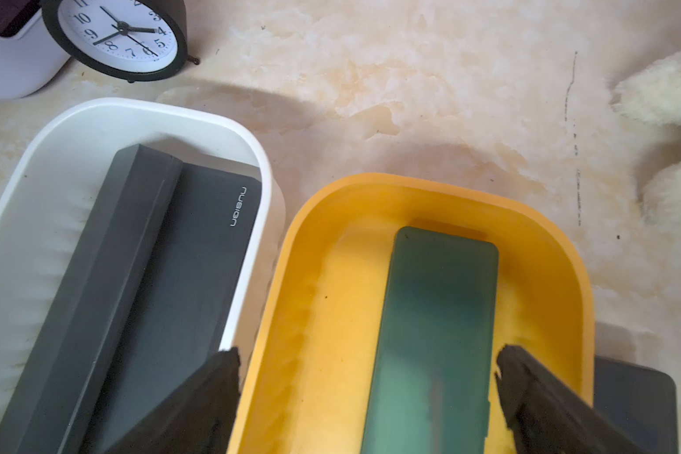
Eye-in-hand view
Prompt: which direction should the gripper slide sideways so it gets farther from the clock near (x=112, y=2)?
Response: right

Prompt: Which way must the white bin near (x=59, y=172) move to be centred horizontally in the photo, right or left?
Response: right

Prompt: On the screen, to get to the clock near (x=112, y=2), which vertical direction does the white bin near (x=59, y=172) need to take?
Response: up

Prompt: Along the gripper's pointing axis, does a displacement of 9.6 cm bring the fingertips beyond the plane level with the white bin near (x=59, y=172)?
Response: no

